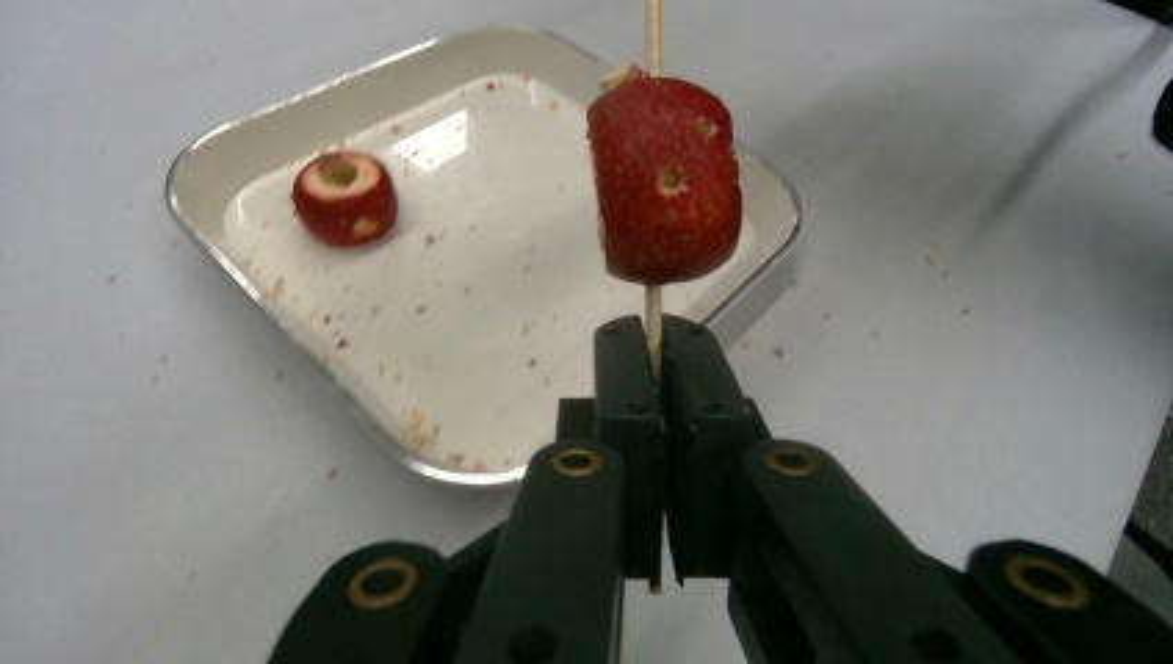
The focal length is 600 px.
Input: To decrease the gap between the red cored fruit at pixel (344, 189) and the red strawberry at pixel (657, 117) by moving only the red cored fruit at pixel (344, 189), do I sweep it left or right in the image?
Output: Right
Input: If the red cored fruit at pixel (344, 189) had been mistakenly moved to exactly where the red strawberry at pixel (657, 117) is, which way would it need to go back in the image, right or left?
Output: Left
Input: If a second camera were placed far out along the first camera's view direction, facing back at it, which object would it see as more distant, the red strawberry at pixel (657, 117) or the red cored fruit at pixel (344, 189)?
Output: The red strawberry
